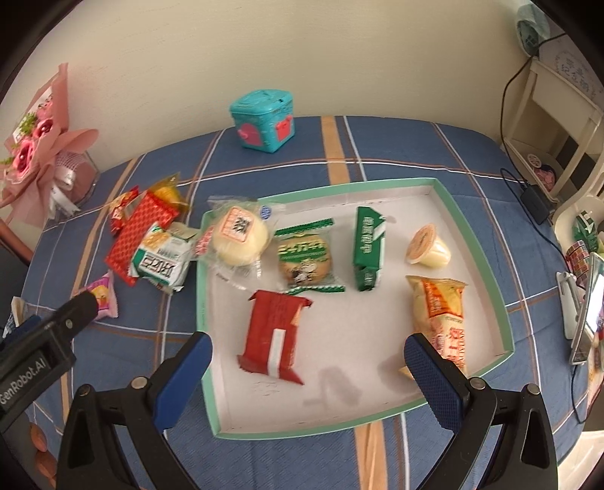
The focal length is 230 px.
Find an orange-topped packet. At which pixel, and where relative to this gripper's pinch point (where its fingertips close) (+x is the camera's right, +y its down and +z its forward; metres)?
[439,313], offset (0.109, 0.002, 0.035)

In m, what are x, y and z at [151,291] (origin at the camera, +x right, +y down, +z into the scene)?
(-0.186, 0.031, 0.233)

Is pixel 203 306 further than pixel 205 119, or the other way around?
pixel 205 119

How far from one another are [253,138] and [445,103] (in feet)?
1.365

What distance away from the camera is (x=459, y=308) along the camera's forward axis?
0.166m

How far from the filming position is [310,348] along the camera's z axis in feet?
0.649

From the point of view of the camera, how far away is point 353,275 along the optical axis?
8.90 inches

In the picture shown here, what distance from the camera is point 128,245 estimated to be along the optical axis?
0.762ft

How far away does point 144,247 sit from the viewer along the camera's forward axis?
0.204 metres

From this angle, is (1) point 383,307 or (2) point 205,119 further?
(2) point 205,119

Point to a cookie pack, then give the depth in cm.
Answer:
[305,256], 21.4 cm

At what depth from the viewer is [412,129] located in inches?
13.76

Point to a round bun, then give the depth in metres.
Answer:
(239,237), 0.201 metres

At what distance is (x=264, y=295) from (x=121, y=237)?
8.49 inches

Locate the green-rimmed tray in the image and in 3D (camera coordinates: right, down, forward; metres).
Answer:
[502, 314], at (0.201, 0.050, 0.170)

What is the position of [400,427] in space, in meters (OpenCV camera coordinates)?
(0.085, 0.145, 0.158)

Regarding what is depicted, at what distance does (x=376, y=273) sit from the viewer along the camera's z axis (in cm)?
18.4

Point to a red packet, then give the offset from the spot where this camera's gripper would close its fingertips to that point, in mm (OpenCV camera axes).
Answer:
[273,333], offset (-27, 18, 49)

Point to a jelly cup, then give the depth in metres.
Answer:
[428,247], 0.194 metres

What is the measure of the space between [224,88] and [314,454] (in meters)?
0.566

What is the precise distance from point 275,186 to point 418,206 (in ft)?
0.606

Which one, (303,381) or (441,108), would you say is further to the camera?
(441,108)

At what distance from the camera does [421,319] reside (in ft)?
0.582
